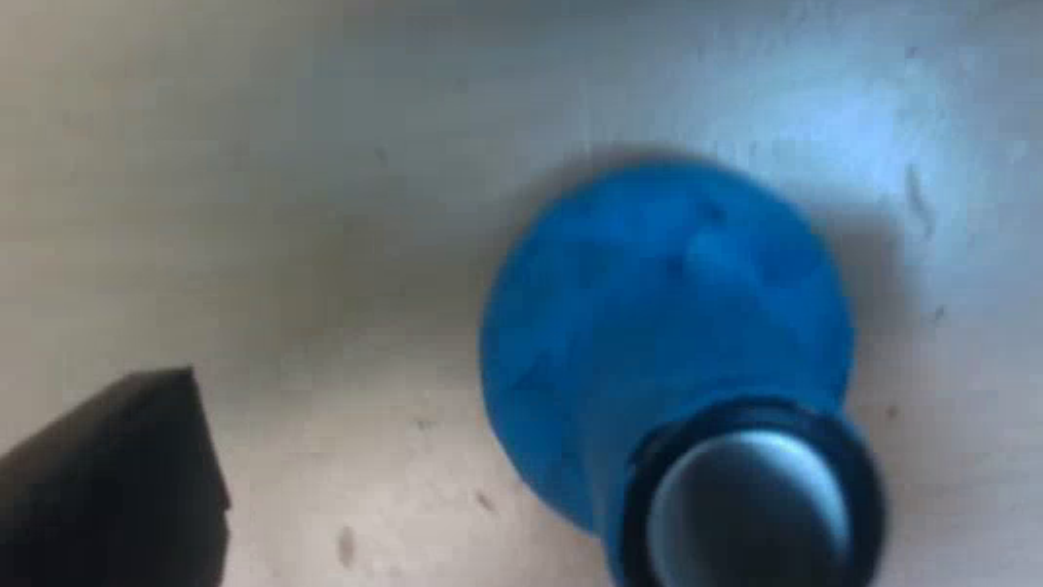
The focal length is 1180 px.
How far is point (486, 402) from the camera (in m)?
0.154
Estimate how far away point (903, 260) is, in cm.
16.7
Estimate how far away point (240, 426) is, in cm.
16.2
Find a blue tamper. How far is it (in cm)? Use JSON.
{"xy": [669, 326], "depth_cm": 12.8}
